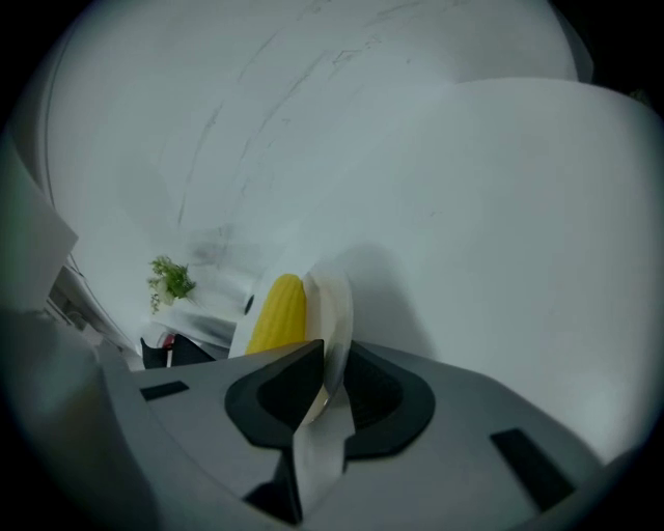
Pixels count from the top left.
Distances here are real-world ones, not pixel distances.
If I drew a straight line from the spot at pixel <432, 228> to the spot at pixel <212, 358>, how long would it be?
107.5 cm
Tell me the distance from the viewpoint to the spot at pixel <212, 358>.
65.7 cm
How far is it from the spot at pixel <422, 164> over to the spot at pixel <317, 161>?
23.2 cm
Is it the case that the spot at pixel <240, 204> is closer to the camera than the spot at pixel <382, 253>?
no
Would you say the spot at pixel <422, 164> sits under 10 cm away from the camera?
no
